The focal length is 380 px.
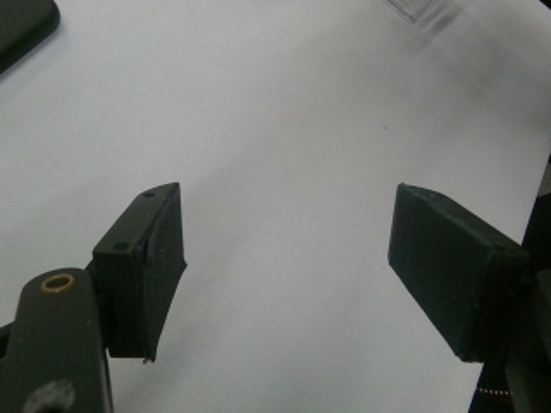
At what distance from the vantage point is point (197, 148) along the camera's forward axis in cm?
18.3

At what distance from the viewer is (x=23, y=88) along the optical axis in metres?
0.160

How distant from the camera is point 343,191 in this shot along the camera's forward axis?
209 mm

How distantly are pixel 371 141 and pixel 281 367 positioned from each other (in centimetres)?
14.5

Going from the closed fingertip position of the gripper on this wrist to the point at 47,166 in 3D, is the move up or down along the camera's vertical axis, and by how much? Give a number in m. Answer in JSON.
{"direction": "up", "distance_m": 0.019}

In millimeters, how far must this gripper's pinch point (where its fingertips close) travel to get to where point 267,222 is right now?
69

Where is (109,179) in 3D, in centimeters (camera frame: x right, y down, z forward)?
(-7.3, -1.2, 15.8)

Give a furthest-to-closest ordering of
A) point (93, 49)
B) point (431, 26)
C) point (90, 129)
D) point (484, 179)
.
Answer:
point (431, 26), point (484, 179), point (93, 49), point (90, 129)

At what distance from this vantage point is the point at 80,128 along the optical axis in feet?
0.535

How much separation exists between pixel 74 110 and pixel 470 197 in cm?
23.8

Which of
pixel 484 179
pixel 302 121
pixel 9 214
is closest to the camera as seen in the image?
pixel 9 214

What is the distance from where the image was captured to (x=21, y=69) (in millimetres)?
164

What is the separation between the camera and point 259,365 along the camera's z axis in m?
0.151

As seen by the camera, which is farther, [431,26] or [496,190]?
[431,26]

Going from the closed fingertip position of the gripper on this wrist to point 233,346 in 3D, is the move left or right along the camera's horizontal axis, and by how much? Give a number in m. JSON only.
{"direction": "left", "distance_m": 0.019}

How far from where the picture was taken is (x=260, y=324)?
15.8 cm

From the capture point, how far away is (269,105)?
0.215 metres

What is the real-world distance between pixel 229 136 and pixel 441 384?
159mm

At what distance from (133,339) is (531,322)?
0.241 ft

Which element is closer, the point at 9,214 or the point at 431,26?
the point at 9,214

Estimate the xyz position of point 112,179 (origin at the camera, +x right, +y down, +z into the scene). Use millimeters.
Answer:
(-71, -12, 159)

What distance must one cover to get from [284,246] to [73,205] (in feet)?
0.311

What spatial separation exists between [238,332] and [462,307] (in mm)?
96

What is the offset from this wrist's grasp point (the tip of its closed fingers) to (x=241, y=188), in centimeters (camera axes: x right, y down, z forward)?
(-1.9, -1.1, 7.2)

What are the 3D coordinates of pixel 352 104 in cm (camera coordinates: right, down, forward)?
(4.9, -6.6, 24.5)

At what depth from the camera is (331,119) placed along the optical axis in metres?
0.231

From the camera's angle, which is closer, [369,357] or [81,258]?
[81,258]
